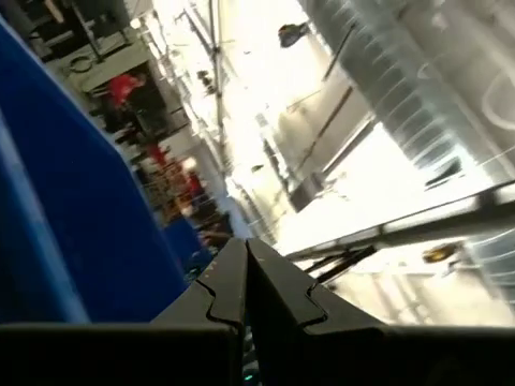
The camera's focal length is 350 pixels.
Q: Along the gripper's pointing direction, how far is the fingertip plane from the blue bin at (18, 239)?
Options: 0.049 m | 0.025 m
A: 0.049 m
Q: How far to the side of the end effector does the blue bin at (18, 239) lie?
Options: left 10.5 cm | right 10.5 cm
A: left 10.5 cm
